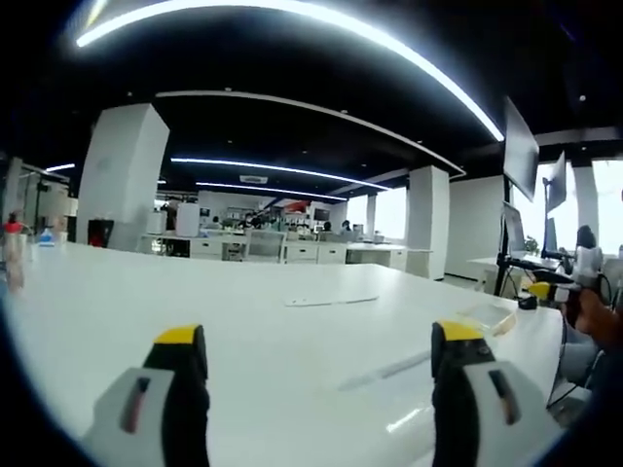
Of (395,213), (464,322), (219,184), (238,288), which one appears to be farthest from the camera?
(395,213)

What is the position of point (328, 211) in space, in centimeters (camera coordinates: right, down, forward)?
(34.5, -55.7, 548.6)

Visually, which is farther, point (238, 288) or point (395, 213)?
point (395, 213)

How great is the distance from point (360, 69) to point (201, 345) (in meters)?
2.630

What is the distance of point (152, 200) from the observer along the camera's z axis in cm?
256.1

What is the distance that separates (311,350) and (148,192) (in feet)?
11.363

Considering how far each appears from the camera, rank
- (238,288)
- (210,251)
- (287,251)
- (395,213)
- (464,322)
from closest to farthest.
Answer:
(464,322) → (238,288) → (210,251) → (287,251) → (395,213)

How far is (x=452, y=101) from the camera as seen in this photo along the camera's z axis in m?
1.926

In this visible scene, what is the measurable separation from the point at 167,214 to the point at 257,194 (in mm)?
3331

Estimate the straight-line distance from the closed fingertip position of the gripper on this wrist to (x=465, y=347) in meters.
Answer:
0.094

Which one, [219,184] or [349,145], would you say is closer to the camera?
[349,145]

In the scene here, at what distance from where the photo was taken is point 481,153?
9.927 feet

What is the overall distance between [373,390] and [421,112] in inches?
130.43

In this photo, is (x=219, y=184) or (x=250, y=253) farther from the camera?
(x=219, y=184)

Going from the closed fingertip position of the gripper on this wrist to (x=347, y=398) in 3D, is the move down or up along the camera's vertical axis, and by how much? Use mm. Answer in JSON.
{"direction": "down", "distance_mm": 154}

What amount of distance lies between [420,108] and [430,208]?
2376mm

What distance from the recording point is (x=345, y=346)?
1.059ft

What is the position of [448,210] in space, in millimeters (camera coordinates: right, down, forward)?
(3202, -524, 4187)

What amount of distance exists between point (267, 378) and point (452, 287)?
82.4 cm

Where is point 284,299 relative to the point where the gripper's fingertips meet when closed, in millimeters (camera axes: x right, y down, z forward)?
(-85, 139, 432)

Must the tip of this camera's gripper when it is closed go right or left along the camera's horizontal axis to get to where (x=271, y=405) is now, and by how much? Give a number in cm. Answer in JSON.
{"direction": "left", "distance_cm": 4.9}

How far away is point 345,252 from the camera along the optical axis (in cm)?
277.1

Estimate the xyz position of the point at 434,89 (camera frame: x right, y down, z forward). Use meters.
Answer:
(1.532, -1.833, 1.822)

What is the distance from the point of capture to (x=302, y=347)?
31.2cm

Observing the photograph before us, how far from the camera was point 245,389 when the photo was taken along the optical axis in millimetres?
188

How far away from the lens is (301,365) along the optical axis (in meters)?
0.261

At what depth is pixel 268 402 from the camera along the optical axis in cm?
17.3
